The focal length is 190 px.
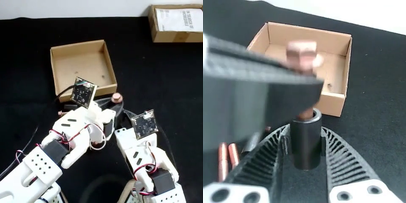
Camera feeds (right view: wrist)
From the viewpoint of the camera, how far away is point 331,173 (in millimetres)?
89

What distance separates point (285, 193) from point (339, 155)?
5.36 inches

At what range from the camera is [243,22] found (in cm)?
47.4

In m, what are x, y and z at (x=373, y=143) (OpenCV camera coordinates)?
(0.091, 0.056, 0.253)

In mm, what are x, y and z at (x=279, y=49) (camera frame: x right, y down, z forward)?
(-49, -102, 378)

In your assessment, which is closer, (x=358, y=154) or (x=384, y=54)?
(x=358, y=154)

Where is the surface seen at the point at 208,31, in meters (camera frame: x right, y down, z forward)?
(-0.215, -0.156, 0.438)

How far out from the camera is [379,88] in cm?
32.4

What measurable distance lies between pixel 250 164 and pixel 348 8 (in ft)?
1.486

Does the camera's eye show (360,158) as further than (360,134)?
No

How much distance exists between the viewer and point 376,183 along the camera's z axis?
7.9 centimetres

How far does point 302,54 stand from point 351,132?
0.199m

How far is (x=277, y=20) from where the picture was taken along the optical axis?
48.5 cm

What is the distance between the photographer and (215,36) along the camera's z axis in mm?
424

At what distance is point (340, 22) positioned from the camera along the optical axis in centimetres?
49.0

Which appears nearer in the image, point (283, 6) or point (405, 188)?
point (405, 188)

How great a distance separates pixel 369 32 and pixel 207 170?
43.4cm

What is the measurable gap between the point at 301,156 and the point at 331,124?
0.157 meters

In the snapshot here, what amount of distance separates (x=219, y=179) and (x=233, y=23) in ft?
1.259

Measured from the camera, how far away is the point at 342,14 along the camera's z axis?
464 mm

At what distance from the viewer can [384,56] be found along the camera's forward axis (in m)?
0.390

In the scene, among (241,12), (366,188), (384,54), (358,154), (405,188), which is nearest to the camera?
(366,188)

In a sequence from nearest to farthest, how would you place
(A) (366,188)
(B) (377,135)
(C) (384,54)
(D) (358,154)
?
(A) (366,188), (D) (358,154), (B) (377,135), (C) (384,54)
